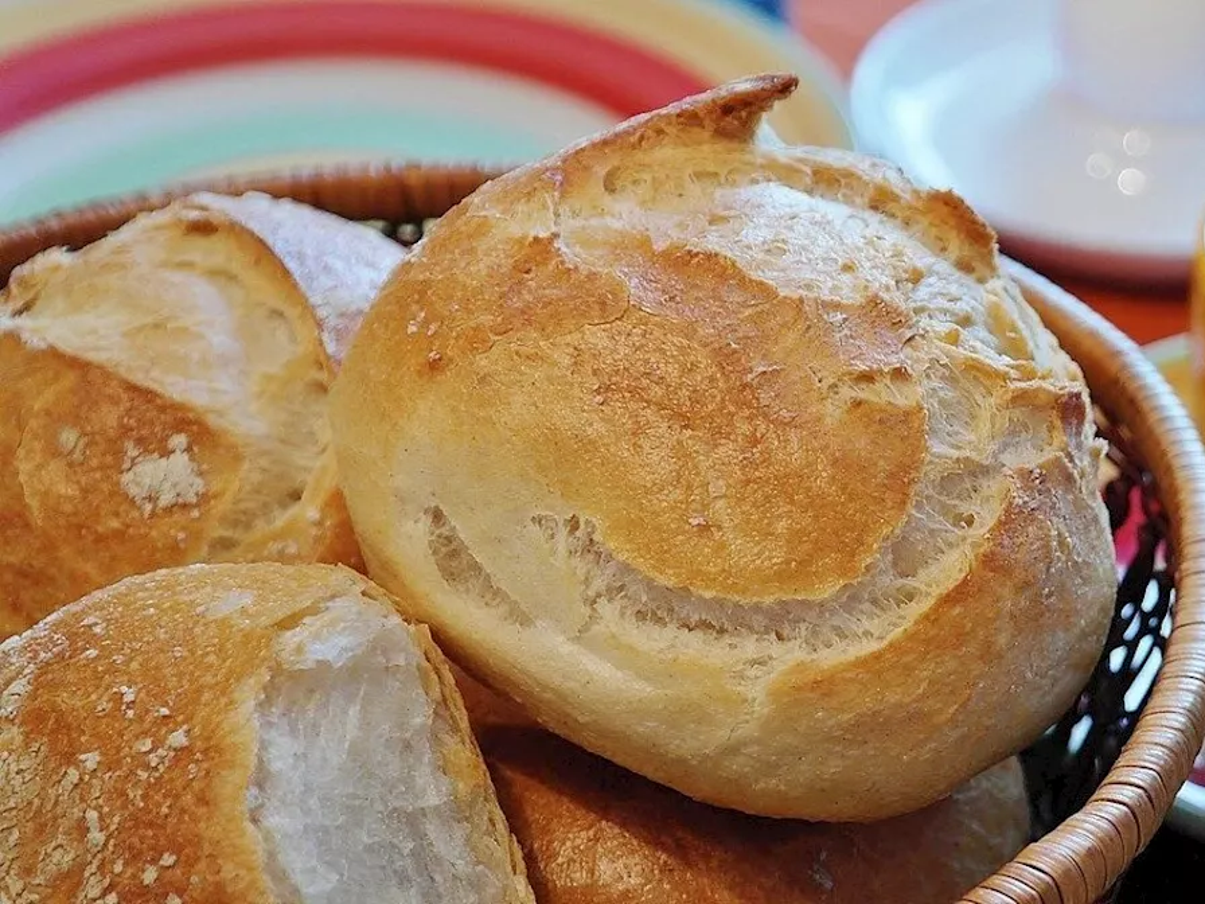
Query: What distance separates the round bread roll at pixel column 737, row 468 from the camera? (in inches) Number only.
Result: 11.7
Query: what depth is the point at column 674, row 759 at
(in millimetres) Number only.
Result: 300
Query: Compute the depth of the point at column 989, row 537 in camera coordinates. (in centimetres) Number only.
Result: 30.2
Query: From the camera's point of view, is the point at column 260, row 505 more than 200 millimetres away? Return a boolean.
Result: true
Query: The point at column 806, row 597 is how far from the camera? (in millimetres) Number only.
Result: 295
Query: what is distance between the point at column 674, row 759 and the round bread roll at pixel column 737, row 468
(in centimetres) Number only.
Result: 3.7
